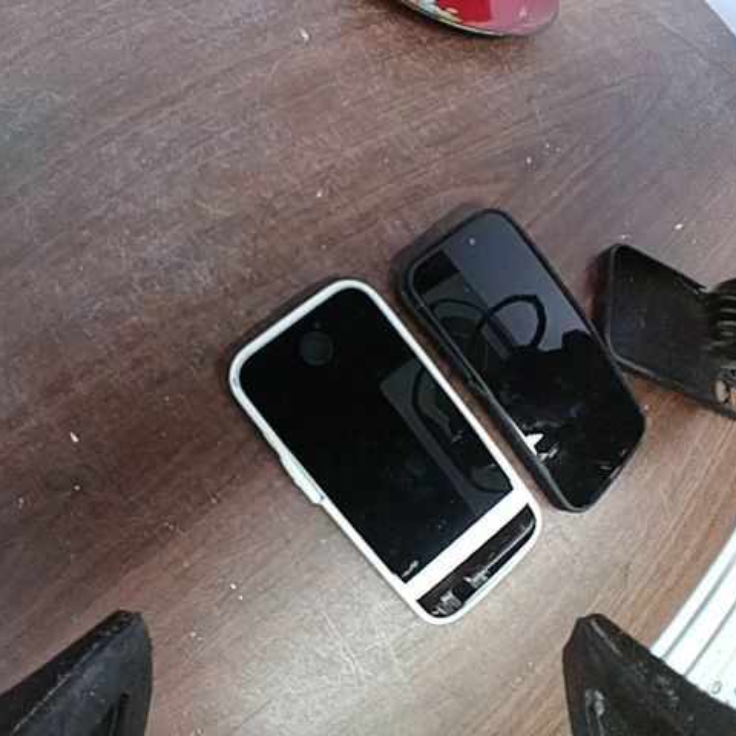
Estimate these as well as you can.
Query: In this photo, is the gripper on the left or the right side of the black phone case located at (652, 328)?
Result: left
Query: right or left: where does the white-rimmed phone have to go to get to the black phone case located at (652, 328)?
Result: right
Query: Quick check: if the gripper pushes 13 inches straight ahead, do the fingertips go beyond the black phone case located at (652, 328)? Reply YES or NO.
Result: YES
